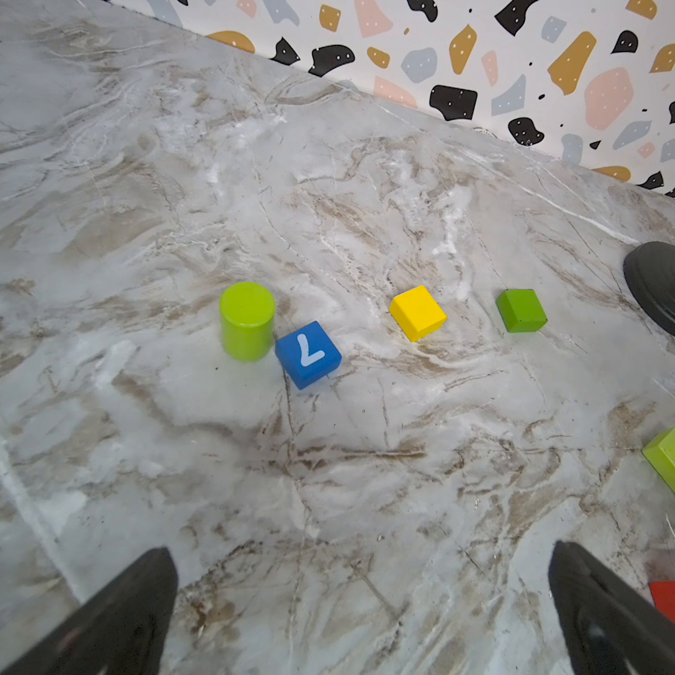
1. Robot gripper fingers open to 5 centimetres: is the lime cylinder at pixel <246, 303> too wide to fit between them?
Nope.
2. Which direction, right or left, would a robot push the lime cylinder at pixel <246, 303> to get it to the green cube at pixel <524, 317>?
Right.
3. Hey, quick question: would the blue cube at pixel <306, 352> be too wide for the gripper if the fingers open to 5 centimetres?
Nope.
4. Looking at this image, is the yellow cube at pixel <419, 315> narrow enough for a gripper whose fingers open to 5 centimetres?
Yep.
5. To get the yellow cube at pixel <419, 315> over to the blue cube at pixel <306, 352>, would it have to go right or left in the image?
Left.
